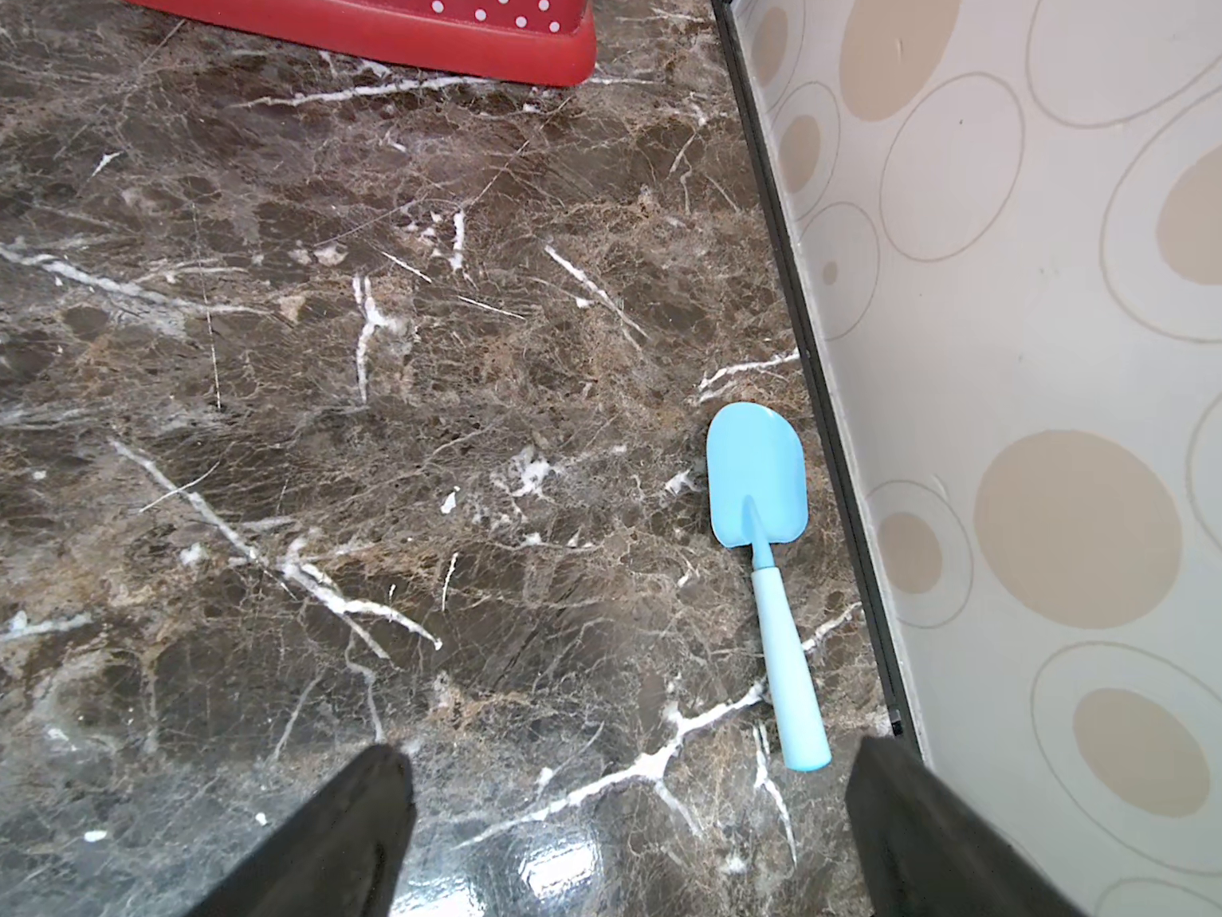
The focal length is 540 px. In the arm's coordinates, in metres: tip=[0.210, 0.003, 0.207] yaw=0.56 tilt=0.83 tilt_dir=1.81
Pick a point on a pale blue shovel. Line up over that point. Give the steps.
Pale blue shovel: pixel (759, 506)
Spot straight below the gripper: (511, 689)
Error right in the picture ≈ 0.143 m
Error up in the picture ≈ 0.098 m
Picture right, in the arm's axes = (cos(yaw), sin(yaw)) = (cos(0.56), sin(0.56)) = (0.847, 0.531)
Picture up, in the arm's axes = (-sin(yaw), cos(yaw)) = (-0.531, 0.847)
Move = error right × picture right + error up × picture up = 0.143 × (0.847, 0.531) + 0.098 × (-0.531, 0.847) = (0.069, 0.159) m
New position = tip + move = (0.210, 0.003) + (0.069, 0.159) = (0.279, 0.162) m
Length of the move = √(0.069² + 0.159²) = 0.173 m
Lined up before moving (within 0.02 m)? 0.173 ≥ 0.02, so no
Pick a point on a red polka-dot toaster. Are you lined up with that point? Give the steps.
Red polka-dot toaster: pixel (515, 34)
Spot straight below the gripper: (511, 689)
Error right in the picture ≈ -0.029 m
Error up in the picture ≈ 0.357 m
Picture right, in the arm's axes = (cos(yaw), sin(yaw)) = (cos(0.56), sin(0.56)) = (0.847, 0.531)
Picture up, in the arm's axes = (-sin(yaw), cos(yaw)) = (-0.531, 0.847)
Move = error right × picture right + error up × picture up = -0.029 × (0.847, 0.531) + 0.357 × (-0.531, 0.847) = (-0.214, 0.287) m
New position = tip + move = (0.210, 0.003) + (-0.214, 0.287) = (-0.004, 0.290) m
Length of the move = √((-0.214)² + 0.287²) = 0.358 m
Lined up (within 0.02 m)? 0.358 ≥ 0.02, so no
